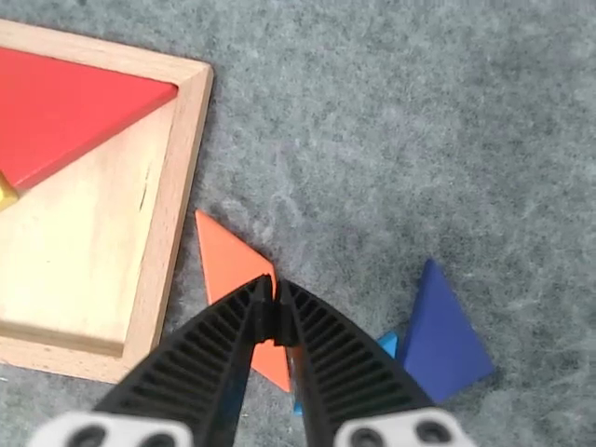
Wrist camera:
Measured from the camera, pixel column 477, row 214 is 17 cm away.
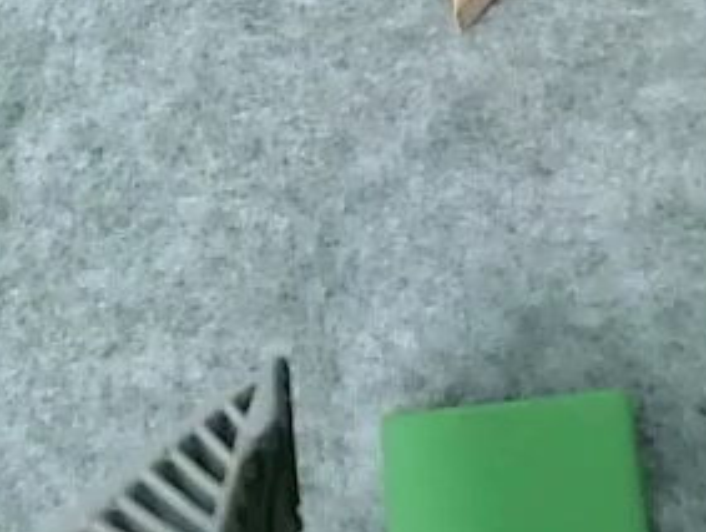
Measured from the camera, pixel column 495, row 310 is 17 cm away.
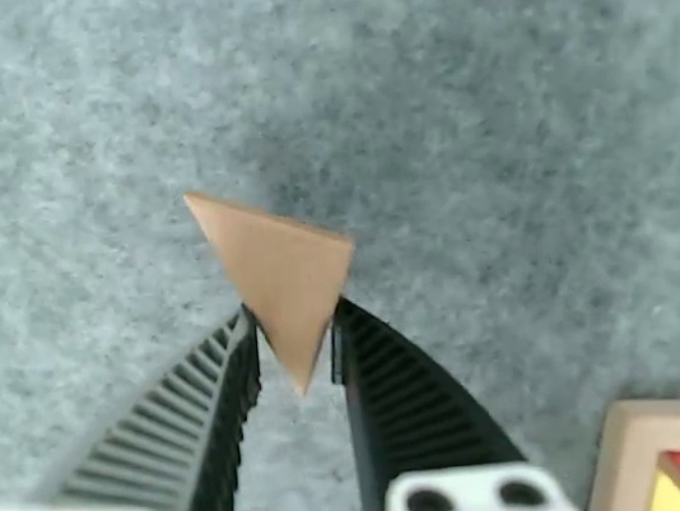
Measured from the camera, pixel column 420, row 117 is 13 cm away.
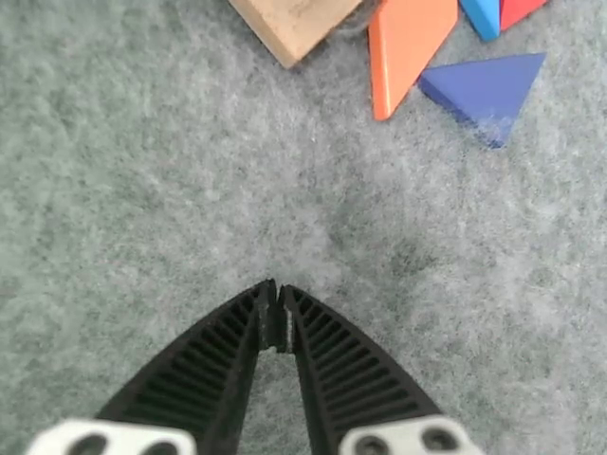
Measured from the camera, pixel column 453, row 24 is 15 cm away.
